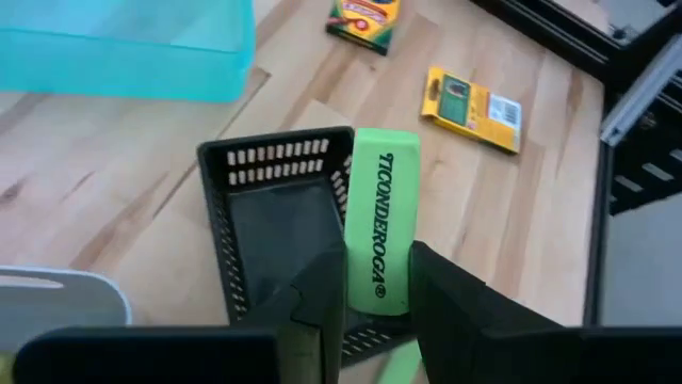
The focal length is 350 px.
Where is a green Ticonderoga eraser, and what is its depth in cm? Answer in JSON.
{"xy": [385, 169], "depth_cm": 10.7}
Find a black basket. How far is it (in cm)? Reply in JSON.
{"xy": [273, 175], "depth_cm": 27.2}
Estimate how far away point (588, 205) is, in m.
0.373
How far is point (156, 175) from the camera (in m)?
0.259
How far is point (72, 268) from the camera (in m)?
0.222
